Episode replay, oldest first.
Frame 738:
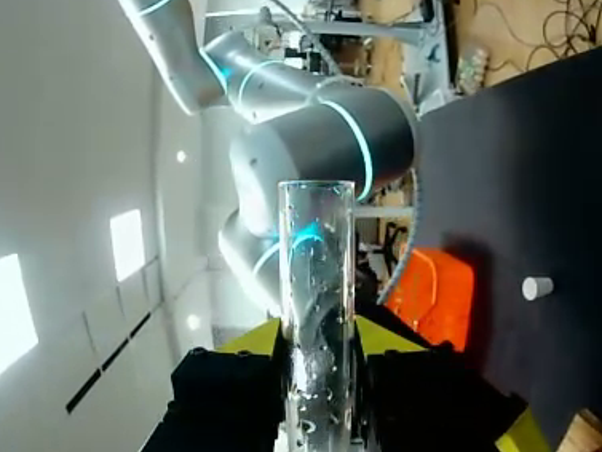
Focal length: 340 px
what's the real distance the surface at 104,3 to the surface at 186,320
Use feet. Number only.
13
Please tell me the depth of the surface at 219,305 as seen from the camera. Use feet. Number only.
18
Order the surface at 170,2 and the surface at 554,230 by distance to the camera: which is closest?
surface at 554,230
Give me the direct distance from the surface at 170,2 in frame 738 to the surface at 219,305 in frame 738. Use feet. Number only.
18
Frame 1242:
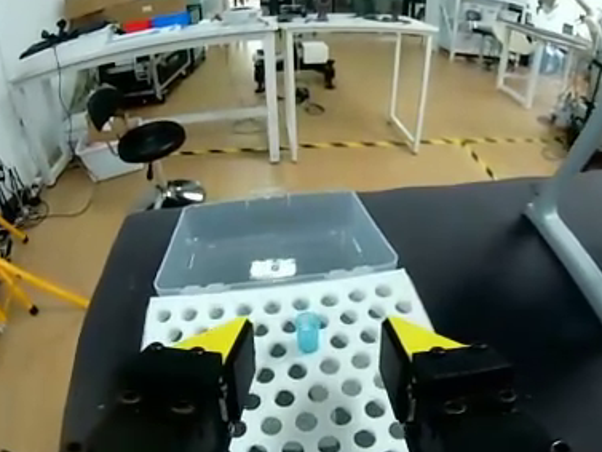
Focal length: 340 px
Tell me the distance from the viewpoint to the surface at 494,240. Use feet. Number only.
1
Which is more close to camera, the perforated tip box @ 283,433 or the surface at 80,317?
perforated tip box @ 283,433
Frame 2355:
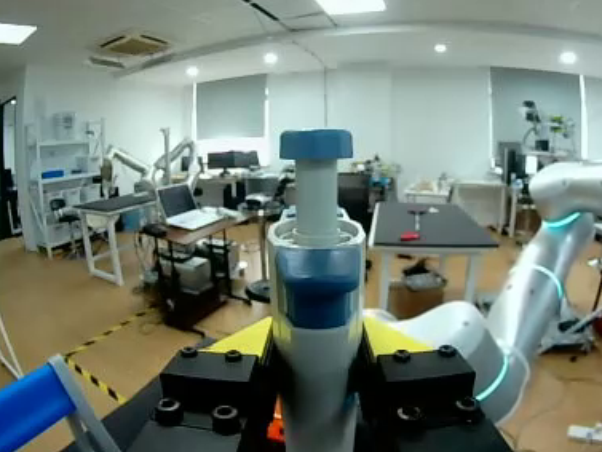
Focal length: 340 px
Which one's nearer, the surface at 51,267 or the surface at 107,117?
surface at 51,267
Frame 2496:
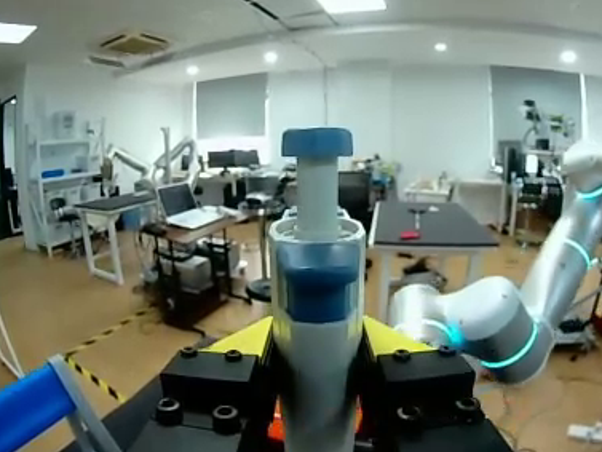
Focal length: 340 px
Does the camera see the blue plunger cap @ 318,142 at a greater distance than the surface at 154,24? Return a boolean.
false
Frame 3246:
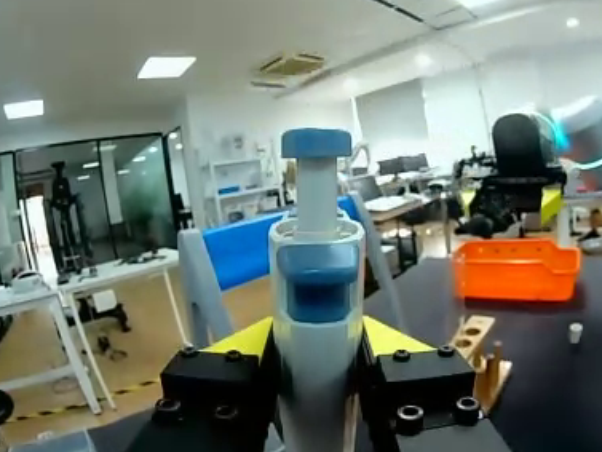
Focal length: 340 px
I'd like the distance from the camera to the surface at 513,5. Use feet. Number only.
9
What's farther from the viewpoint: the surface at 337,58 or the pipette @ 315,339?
surface at 337,58
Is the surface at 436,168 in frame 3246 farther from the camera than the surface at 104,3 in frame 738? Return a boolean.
true
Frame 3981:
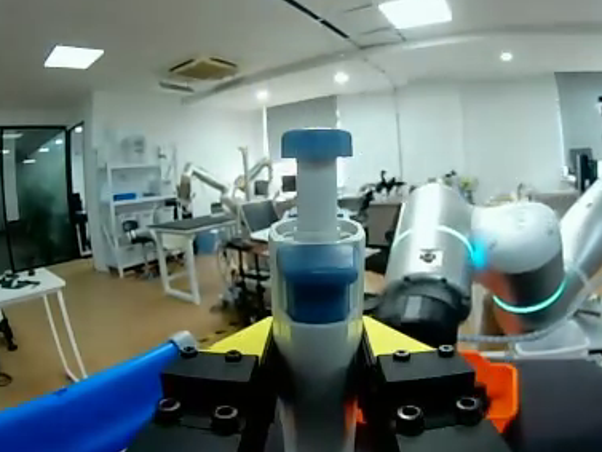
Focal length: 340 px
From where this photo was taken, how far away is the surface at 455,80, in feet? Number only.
14
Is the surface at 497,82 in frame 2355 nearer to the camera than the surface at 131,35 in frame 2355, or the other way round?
surface at 131,35 in frame 2355
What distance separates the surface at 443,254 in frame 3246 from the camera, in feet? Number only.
11
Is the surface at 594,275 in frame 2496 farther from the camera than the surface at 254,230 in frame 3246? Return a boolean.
true
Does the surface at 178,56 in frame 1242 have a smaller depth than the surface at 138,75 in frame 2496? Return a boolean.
true
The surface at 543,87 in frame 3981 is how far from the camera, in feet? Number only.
12
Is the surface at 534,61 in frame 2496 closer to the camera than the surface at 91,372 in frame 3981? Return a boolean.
false
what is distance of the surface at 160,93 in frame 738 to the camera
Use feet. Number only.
11
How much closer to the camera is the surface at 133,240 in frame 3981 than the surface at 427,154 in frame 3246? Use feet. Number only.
5
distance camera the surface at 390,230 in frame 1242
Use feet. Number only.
1
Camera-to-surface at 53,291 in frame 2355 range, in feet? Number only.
9
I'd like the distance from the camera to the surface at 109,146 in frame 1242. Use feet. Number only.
5
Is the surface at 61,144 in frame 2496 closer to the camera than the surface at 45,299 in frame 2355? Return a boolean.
false
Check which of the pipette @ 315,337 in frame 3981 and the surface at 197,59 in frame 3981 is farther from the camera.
surface at 197,59 in frame 3981
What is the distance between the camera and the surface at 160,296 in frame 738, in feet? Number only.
12
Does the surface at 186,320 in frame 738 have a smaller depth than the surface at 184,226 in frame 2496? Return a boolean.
false
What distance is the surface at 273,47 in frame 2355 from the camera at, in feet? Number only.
13
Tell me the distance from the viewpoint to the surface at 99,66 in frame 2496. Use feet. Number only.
14
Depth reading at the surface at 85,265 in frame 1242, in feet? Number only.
4
